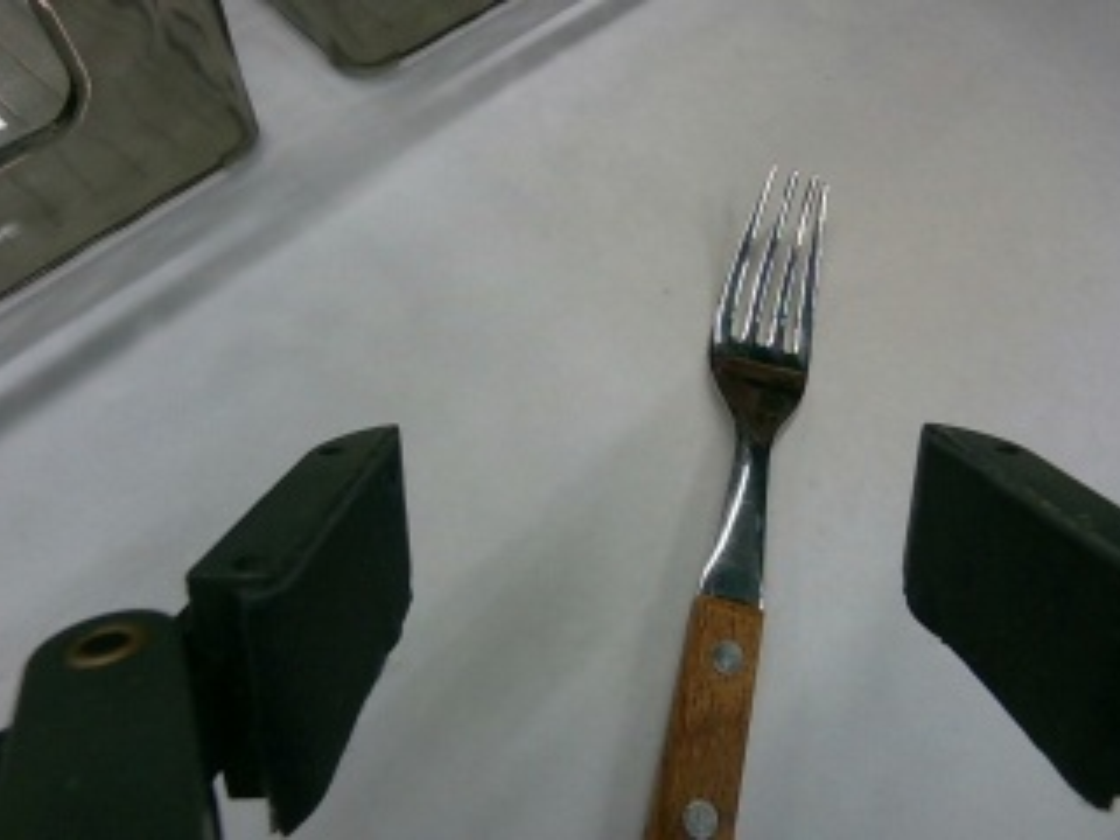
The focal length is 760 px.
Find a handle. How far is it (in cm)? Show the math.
Position in the image: (698, 778)
Edges: (672, 716), (748, 731)
Size in pixels = sqrt((748 - 672)**2 + (731 - 716)**2) = 77 px
Actual size ~ 1.4 cm
Depth = focal length * actual size / size in pixels = 760 * 1.4 / 77 = 13.8 cm
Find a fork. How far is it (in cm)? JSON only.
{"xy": [764, 306], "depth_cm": 18.5}
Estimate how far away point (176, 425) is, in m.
0.151
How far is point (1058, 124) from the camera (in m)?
0.233
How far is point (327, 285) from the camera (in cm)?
17.0
